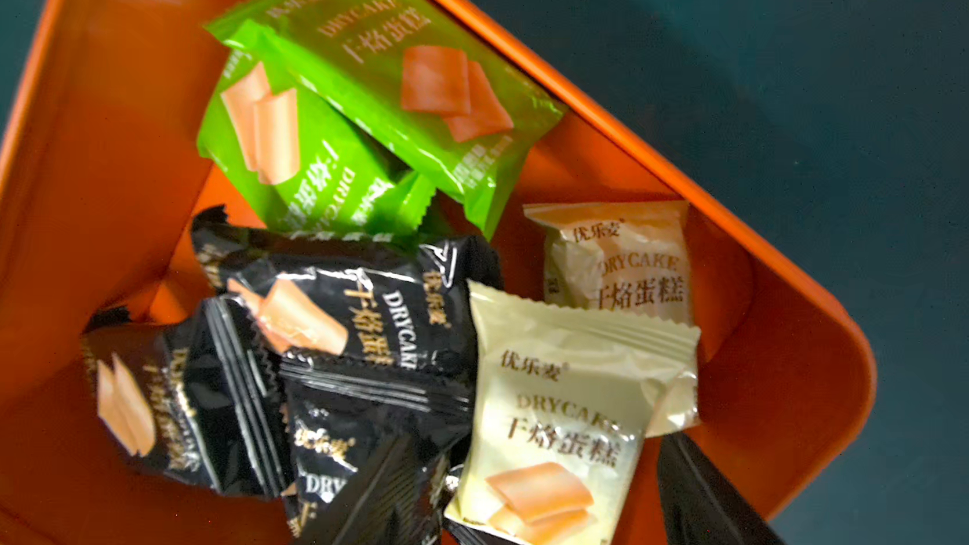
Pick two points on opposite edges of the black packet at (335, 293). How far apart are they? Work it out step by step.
True size ≈ 7.0 cm
Edge pixels: (209, 279), (469, 309)
Size in pixels = sqrt((469 - 209)^2 + (309 - 279)^2) = 262 px
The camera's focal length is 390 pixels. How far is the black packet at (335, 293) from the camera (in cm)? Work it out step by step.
Distance = focal length * true size / size in pixels = 390 * 7.0 / 262 = 10.4 cm
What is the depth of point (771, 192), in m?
0.136
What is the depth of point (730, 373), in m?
0.135
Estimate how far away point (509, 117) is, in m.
0.109
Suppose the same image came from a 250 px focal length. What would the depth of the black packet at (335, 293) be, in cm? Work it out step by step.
Distance = focal length * true size / size in pixels = 250 * 7.0 / 262 = 6.7 cm
